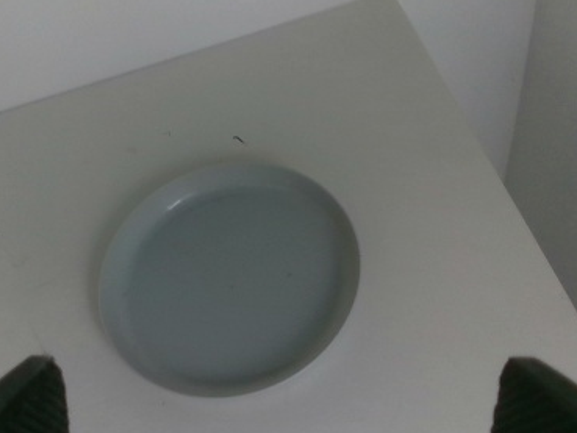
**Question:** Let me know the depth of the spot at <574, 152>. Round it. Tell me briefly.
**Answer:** I'd estimate 0.71m.

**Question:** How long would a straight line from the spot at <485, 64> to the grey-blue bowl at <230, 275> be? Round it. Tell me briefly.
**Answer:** Estimated: 0.41m.

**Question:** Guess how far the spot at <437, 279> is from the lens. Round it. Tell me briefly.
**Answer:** Approximately 0.48m.

